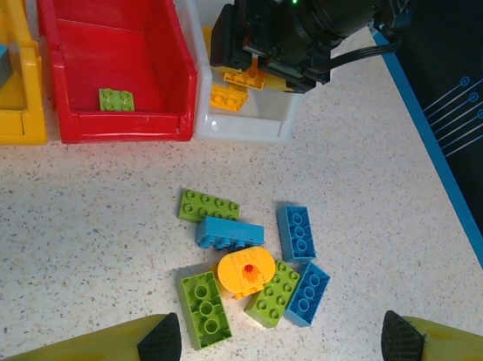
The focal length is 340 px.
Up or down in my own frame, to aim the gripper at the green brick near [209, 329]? It's down in the gripper's frame.
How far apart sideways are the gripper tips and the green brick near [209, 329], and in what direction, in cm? Close to 6.6 centimeters left.
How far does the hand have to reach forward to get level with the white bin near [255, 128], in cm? 32.6 centimeters in the pointing direction.
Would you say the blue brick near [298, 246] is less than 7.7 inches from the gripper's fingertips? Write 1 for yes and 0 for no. 0
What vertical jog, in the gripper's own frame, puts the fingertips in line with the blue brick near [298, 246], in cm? Move 14.5 centimeters down.
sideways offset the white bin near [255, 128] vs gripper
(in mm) I'd say 33 millimeters left.
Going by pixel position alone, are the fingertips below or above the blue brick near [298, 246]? In the image, the fingertips are below the blue brick near [298, 246].
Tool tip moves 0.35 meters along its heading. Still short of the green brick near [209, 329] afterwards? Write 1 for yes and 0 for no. 0
